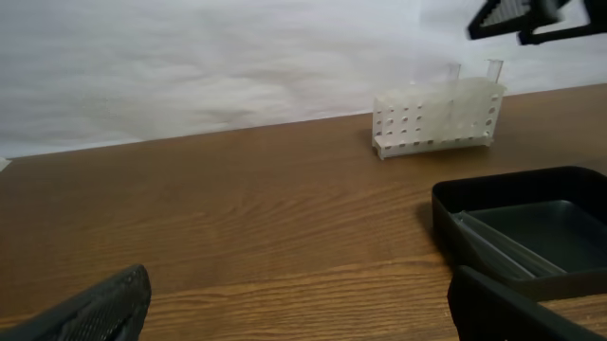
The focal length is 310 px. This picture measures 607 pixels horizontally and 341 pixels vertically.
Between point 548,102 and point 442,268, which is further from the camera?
point 548,102

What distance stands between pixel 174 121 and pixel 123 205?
0.761 ft

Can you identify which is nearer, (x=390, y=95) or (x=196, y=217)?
(x=196, y=217)

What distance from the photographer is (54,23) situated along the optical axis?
1.688ft

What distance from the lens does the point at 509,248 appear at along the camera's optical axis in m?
0.301

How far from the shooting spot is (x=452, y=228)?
0.293 m

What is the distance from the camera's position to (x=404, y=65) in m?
0.594

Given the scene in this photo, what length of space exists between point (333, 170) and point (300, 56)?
246mm

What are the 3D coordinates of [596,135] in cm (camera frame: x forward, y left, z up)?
(47.4, -46.4, 5.5)

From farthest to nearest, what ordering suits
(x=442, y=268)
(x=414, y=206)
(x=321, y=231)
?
(x=414, y=206)
(x=321, y=231)
(x=442, y=268)

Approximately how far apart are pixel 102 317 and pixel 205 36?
1.811 feet

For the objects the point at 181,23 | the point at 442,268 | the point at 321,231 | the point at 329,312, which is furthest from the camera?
the point at 181,23

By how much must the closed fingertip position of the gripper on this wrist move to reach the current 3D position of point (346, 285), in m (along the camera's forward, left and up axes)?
(0.188, -0.045, -0.071)

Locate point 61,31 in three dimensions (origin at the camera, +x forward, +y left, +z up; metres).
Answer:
(0.521, 0.406, 0.239)

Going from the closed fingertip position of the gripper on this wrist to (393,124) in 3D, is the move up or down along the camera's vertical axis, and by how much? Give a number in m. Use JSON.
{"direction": "up", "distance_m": 0.105}

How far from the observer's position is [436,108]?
0.445 metres

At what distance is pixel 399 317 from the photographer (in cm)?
25.2

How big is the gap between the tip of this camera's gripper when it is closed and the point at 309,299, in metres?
0.196

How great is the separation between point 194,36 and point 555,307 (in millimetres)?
599

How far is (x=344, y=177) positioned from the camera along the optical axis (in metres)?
0.441

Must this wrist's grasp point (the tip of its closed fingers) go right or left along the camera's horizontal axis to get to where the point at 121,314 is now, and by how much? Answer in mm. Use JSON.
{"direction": "left", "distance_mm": 48}

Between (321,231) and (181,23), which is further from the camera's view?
(181,23)

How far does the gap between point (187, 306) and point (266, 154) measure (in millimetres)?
288

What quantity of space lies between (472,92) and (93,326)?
0.499 metres

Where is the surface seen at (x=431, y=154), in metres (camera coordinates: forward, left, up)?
(0.471, -0.205, 0.025)

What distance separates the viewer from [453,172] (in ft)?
1.398

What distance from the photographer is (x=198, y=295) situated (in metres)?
0.291
